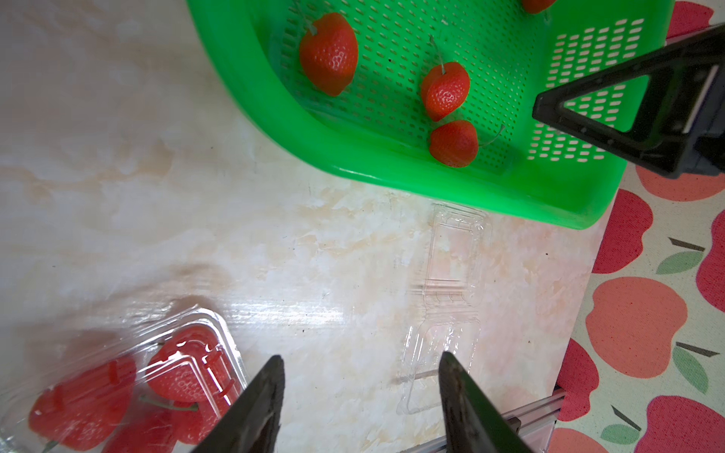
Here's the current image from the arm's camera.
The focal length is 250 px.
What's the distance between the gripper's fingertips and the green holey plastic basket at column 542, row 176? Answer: Around 11.8 inches.
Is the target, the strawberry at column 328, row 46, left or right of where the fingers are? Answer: Left.
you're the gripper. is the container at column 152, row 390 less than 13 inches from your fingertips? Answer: Yep.
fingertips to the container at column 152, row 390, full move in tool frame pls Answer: 5.2 inches left / 3.0 inches down / 1.5 inches forward.
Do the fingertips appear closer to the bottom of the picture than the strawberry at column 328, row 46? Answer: Yep.
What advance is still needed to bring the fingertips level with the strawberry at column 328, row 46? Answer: Around 4.8 inches.
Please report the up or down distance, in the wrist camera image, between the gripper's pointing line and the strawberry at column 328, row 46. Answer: 4.3 inches up.
